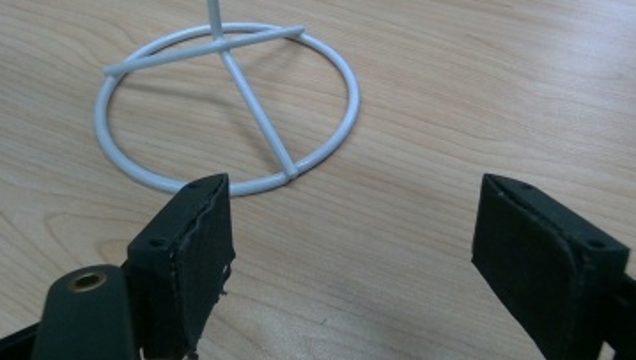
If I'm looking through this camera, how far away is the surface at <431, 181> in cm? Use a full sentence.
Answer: The depth of the surface at <431, 181> is 17.5 centimetres.
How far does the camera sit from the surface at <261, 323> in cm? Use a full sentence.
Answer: Along the camera's viewing axis, the surface at <261, 323> is 13.4 centimetres out.
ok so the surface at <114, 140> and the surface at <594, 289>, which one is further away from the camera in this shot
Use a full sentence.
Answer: Of the surface at <114, 140> and the surface at <594, 289>, the one farther from the camera is the surface at <114, 140>.
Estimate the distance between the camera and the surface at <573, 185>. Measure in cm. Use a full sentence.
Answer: In this image, the depth of the surface at <573, 185> is roughly 17.7 centimetres.
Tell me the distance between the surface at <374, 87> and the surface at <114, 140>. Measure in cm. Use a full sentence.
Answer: The direct distance between the surface at <374, 87> and the surface at <114, 140> works out to 13.8 centimetres.
